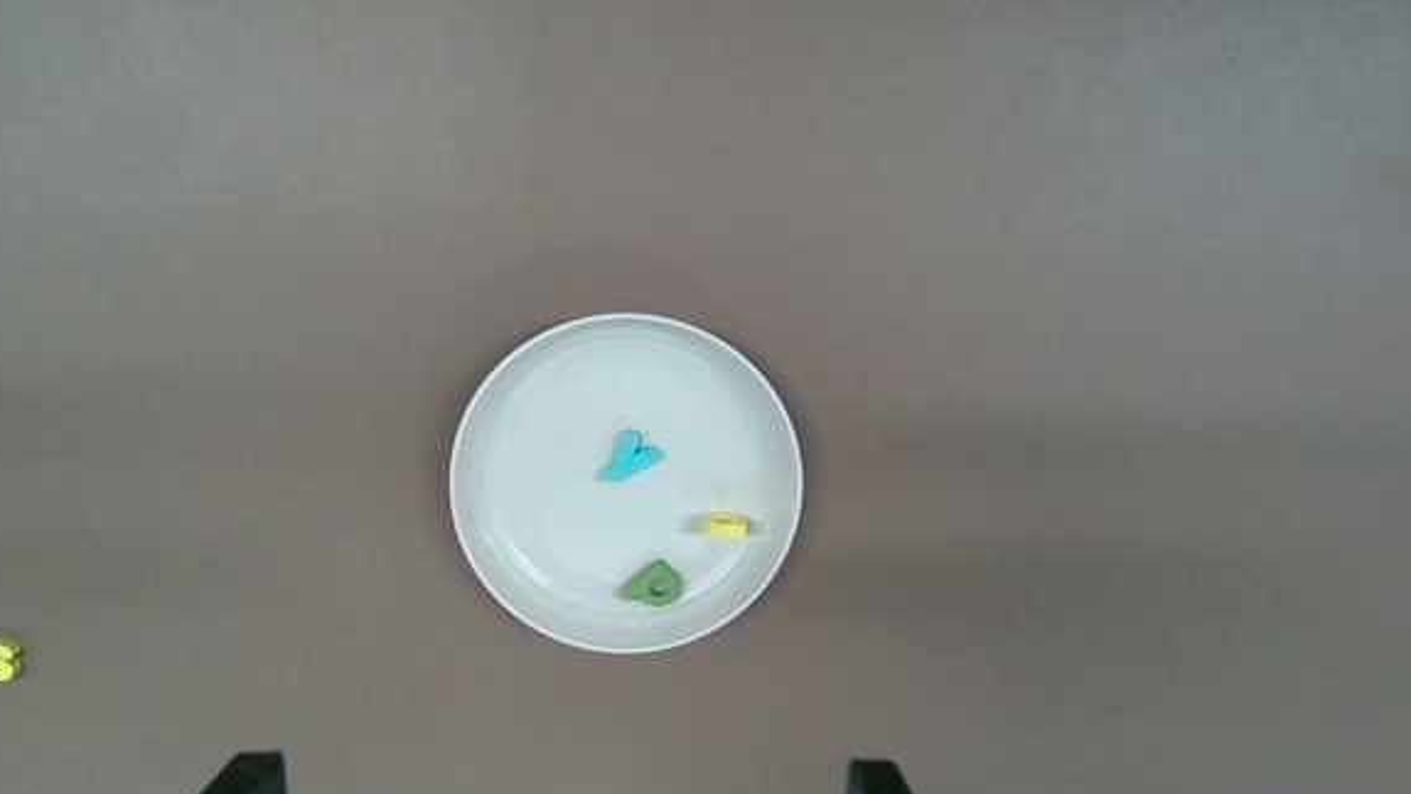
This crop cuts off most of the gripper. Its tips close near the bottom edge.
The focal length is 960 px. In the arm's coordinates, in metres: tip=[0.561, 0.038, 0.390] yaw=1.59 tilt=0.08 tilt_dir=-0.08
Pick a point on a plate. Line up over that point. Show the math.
Plate: pixel (623, 428)
Where the gripper would land: (616, 407)
Gap right in the picture ≈ 0.003 m
Gap up in the picture ≈ -0.013 m
Picture right, in the arm's axes = (cos(yaw), sin(yaw)) = (cos(1.59), sin(1.59)) = (-0.019, 1.000)
Picture up, in the arm's axes = (-sin(yaw), cos(yaw)) = (-1.000, -0.019)
Move = gap right × picture right + gap up × picture up = 0.003 × (-0.019, 1.000) + (-0.013) × (-1.000, -0.019) = (0.013, 0.003) m
Target = tip + move = (0.561, 0.038) + (0.013, 0.003) = (0.574, 0.041) m
Length of the move = √(0.013² + 0.003²) = 0.013 m
Lined up already (within 0.02 m)? 0.013 < 0.02, so yes
